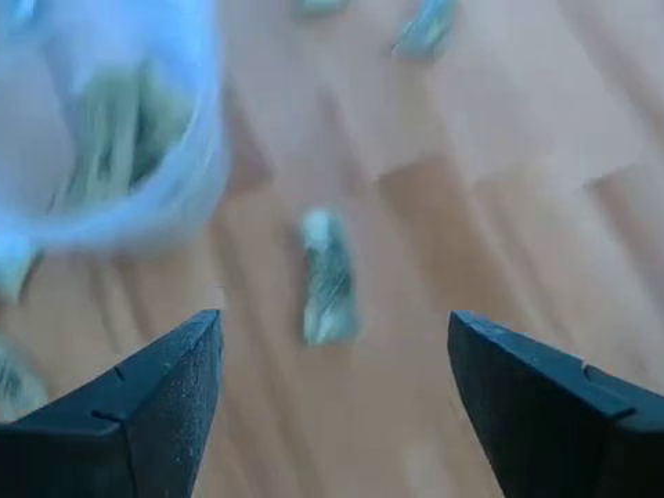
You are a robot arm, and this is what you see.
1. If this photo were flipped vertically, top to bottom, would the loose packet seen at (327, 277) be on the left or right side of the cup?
right
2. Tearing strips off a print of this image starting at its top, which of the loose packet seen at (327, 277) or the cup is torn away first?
the cup
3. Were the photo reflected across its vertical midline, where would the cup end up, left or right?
right
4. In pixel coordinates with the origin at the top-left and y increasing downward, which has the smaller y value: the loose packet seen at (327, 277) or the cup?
the cup
